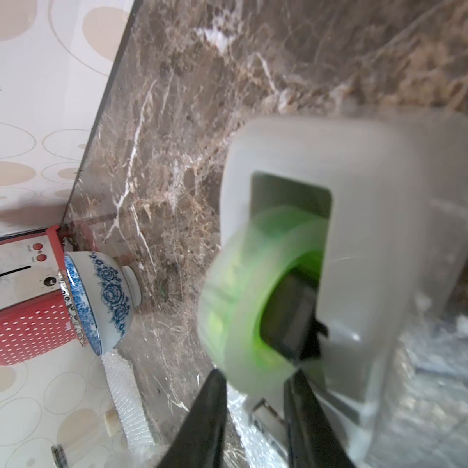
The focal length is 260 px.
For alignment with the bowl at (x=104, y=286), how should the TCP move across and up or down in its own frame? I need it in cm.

left by 15.5 and down by 7.7

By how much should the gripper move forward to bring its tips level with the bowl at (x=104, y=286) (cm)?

15.1

